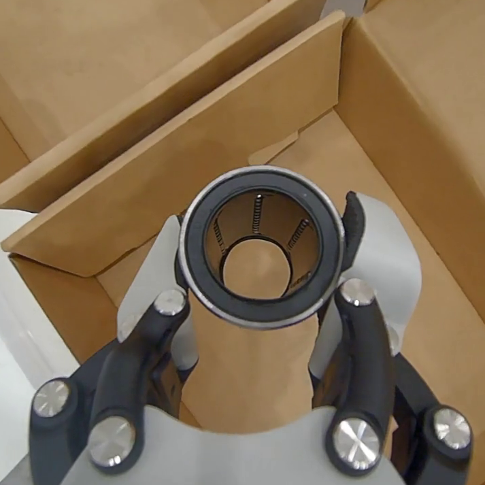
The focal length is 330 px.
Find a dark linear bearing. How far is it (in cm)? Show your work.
Location: (228, 213)
Edges: (180, 233), (341, 260)
Span in the image = √((341 - 180)² + (260 - 233)²) = 163 px
Real span ≈ 4.9 cm
Distance = focal length · real span / span in the image = 330 · 4.9 / 163 = 9.9 cm
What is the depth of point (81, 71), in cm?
21.9
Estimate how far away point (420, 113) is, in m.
0.152
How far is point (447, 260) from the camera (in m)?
0.206
